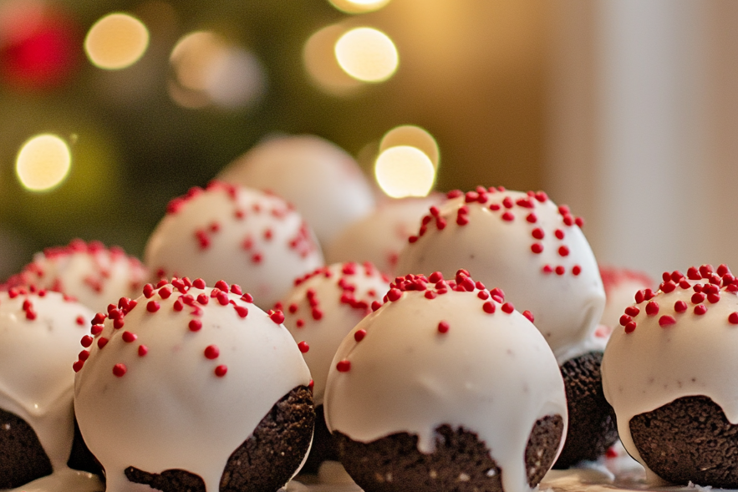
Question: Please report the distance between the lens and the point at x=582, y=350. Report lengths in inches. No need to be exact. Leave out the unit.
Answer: 12

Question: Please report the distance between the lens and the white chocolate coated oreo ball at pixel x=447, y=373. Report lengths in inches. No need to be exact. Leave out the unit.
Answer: 10

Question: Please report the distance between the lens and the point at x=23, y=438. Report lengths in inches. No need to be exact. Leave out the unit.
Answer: 12

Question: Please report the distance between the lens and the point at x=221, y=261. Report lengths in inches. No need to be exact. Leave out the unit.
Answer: 13

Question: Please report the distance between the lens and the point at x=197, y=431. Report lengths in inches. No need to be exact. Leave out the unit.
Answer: 11

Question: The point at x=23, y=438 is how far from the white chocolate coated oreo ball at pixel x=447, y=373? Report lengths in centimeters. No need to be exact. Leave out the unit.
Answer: 8

